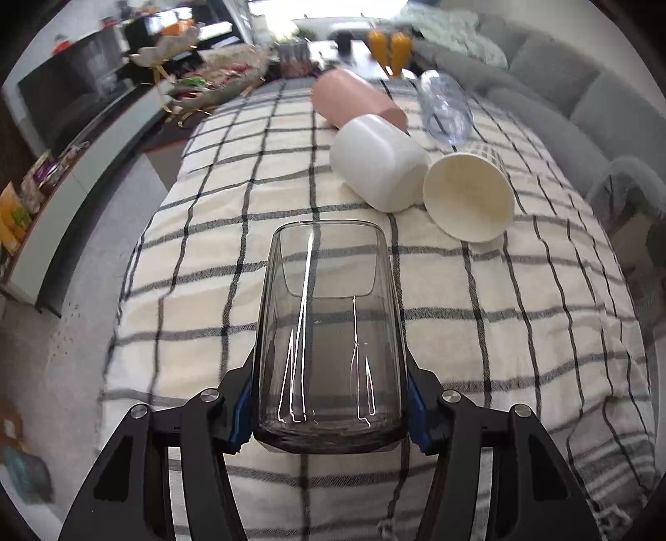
What's the depth of the checked tablecloth near x=520, y=333 in this frame? Report lengths in inches.
6in
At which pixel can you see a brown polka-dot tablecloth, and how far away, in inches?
No brown polka-dot tablecloth in view, so I can't say.
How far away does the paper cup sit from the point where this was shot? Report lengths in inches.
6in
Can you estimate how far pixel x=493, y=315 is from pixel x=318, y=130? Report lengths in inches.
11in
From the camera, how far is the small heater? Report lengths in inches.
This photo doesn't show any small heater.
Nearer to camera: pixel x=433, y=221, or pixel x=490, y=232?
pixel x=490, y=232
Report the depth value at the pink cup. Report lengths in inches.
8in
camera to the white cup near x=376, y=162 distance pls
Report lengths in inches.
7in
